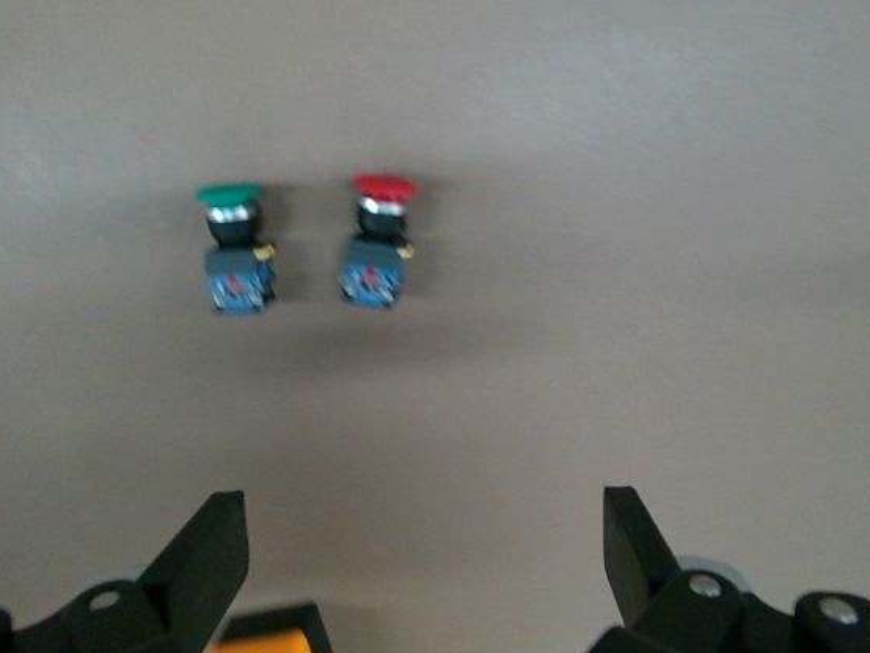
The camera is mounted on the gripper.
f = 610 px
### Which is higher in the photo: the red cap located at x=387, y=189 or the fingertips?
The red cap located at x=387, y=189.

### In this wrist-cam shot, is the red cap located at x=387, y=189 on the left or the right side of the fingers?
Left.

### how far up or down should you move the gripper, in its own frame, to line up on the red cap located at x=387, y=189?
Up by 9.0 centimeters.

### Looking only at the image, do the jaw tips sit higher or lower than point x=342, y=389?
Lower.

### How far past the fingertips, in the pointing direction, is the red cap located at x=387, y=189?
About 21.6 centimeters.

